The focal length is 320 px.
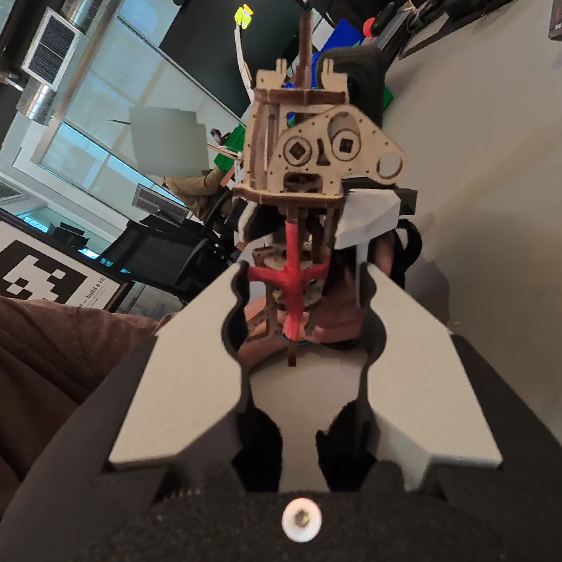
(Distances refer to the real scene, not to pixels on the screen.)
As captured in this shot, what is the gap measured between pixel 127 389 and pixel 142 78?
5.68m

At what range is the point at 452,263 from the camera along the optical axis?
233mm

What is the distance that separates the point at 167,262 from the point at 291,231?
162.4 cm

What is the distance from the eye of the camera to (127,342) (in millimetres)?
441

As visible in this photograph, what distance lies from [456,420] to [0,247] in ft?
3.00

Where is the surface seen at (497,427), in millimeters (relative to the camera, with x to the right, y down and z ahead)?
(45, 31, 62)

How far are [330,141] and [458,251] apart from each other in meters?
0.17

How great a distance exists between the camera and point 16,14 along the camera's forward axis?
3.62 metres

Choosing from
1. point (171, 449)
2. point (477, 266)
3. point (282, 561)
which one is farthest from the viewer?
point (477, 266)

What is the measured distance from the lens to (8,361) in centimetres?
37.0

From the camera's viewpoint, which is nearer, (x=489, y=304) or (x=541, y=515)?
(x=541, y=515)

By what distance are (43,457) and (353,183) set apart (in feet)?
0.64

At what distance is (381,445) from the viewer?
0.07m

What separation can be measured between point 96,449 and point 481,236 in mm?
251

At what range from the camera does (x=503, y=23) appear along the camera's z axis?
0.38m

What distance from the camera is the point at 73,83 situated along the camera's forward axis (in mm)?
4606

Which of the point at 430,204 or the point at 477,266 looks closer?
the point at 477,266

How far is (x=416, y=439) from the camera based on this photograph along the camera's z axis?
6.1 centimetres

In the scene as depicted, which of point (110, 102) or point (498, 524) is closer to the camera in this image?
point (498, 524)

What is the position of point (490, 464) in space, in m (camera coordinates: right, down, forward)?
(0.040, 0.035, 0.056)

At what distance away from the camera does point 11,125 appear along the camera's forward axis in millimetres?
4386

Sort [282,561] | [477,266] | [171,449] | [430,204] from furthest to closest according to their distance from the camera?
1. [430,204]
2. [477,266]
3. [171,449]
4. [282,561]

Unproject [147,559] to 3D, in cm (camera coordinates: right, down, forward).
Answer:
(-1.9, 4.0, 4.5)
